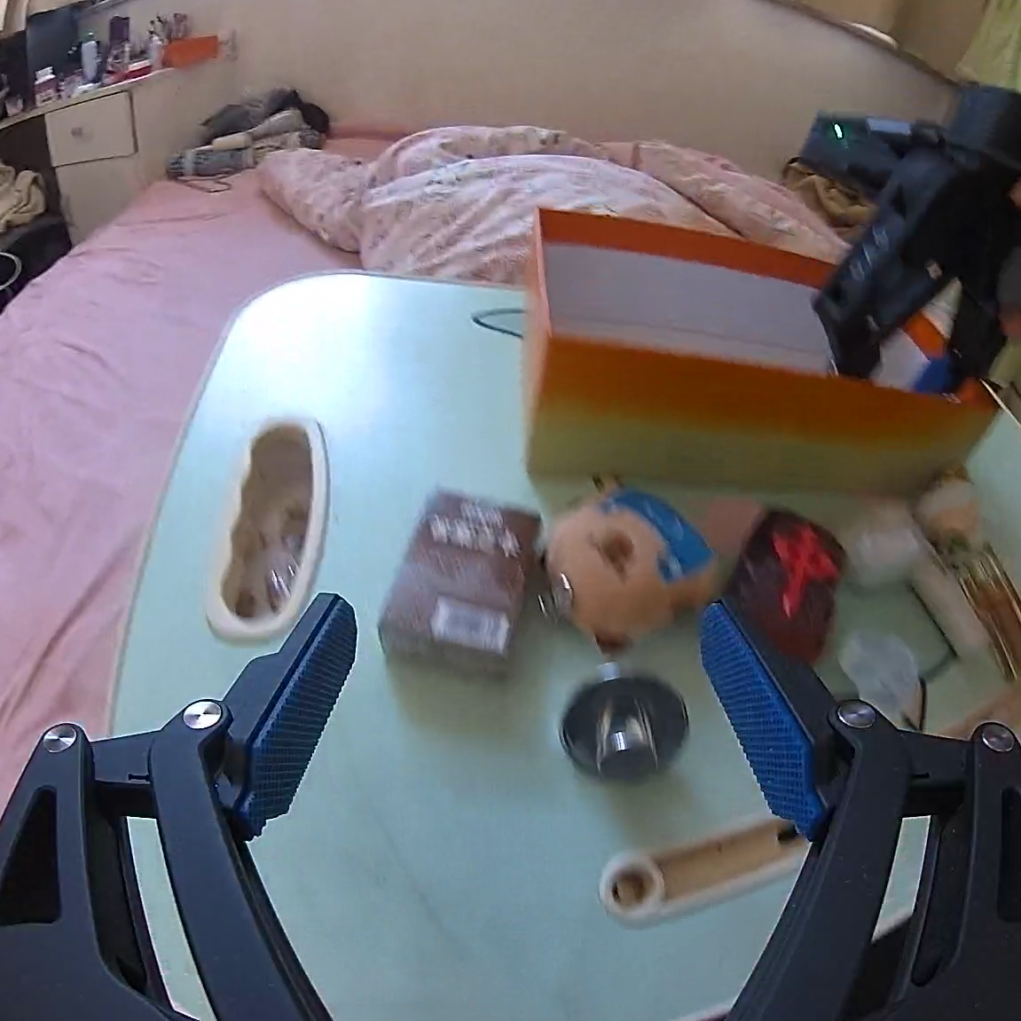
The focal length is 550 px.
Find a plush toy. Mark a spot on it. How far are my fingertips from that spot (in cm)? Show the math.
Where the fingertips would meet: at (523, 603), depth ≈ 13.1 cm
Plush toy: at (625, 562), depth ≈ 16.5 cm
Forward = object depth - fingertip depth = 16.5 - 13.1 = 3.4 cm
Right of the fingertips ≈ 3.2 cm
Down from the fingertips ≈ -0.3 cm
Straight-line distance = √(forward² + right² + down²) = √(3.4² + 3.2² + (-0.3)²) = 4.7 cm
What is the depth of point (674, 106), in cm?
105.8
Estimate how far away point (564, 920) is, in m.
0.111
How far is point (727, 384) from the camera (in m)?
0.195
